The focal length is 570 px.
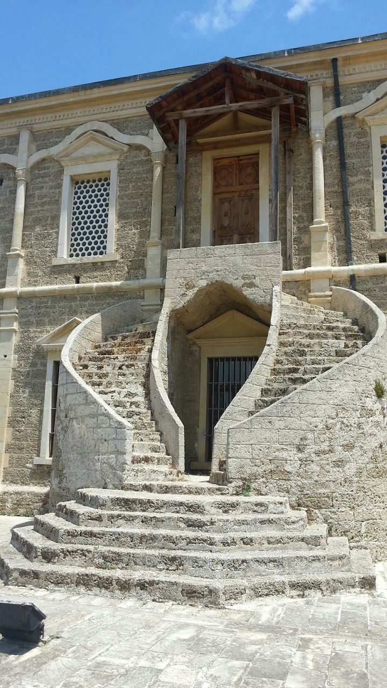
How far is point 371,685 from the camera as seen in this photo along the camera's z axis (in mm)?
3396

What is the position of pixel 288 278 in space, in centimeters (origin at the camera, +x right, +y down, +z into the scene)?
(181, -126, 1098)

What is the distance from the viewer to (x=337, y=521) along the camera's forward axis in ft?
22.4

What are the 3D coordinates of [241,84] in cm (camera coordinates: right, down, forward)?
(92, -502, 1114)

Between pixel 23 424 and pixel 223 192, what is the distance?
6468 millimetres

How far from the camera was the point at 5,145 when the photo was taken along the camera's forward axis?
45.8 feet

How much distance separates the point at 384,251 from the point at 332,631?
798cm

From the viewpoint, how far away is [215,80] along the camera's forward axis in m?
11.0

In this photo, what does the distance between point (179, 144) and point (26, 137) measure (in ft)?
15.2

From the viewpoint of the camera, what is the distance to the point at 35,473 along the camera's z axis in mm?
11703

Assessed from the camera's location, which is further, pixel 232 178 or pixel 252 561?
pixel 232 178

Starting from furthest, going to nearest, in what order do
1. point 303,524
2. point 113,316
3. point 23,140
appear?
point 23,140, point 113,316, point 303,524

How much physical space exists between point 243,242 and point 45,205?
15.6 ft

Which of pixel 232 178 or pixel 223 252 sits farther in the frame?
pixel 232 178

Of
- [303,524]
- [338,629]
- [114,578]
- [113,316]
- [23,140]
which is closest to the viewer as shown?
[338,629]

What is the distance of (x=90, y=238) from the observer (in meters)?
12.8

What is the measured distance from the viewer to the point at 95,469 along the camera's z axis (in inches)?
296

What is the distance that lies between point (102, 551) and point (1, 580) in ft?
3.66

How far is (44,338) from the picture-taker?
12.2 m

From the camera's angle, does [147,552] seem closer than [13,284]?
Yes

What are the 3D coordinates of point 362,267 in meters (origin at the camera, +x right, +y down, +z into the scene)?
(3.12, -1.42, 10.62)

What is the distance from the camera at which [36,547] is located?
5.79 m

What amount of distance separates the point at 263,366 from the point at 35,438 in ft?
19.9
